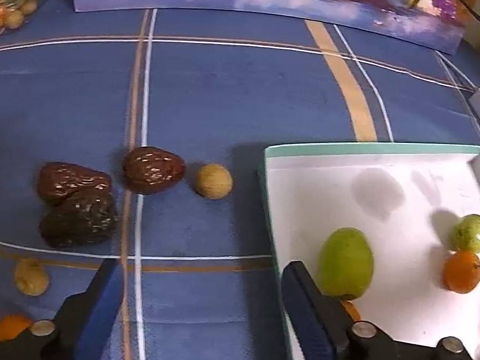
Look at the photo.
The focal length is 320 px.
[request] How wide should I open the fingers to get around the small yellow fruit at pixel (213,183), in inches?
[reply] 1.0 in.
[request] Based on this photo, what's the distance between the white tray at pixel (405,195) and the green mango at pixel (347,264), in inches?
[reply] 4.9 in.
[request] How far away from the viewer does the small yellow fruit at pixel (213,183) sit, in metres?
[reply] 0.223 m.
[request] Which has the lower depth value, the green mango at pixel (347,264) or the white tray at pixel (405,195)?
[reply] The green mango.
